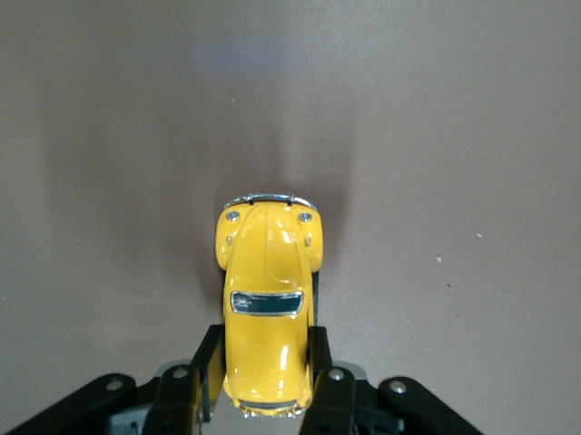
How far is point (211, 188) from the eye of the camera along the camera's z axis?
0.160m

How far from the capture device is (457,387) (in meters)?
0.188

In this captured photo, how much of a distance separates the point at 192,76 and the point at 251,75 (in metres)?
0.026

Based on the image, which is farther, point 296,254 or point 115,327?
point 115,327

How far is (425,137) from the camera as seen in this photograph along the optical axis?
0.525ft

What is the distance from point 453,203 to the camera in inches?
6.57

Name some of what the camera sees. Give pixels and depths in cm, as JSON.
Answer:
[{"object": "car", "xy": [265, 313], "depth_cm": 13.6}]

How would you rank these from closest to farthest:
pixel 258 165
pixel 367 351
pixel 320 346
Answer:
pixel 320 346
pixel 258 165
pixel 367 351

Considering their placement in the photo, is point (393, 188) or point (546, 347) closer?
point (393, 188)

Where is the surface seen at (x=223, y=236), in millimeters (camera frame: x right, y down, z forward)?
(-29, 7, 146)

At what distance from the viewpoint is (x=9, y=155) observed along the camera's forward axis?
0.152 meters

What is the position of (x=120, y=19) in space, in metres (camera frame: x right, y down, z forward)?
(-0.071, -0.082, 0.144)

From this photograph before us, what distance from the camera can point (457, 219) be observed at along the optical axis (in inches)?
6.64

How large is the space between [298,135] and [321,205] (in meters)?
0.034

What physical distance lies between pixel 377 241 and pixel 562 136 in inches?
3.91

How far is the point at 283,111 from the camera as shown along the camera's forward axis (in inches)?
6.08

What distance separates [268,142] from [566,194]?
14.6 centimetres

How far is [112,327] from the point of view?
17.1 cm
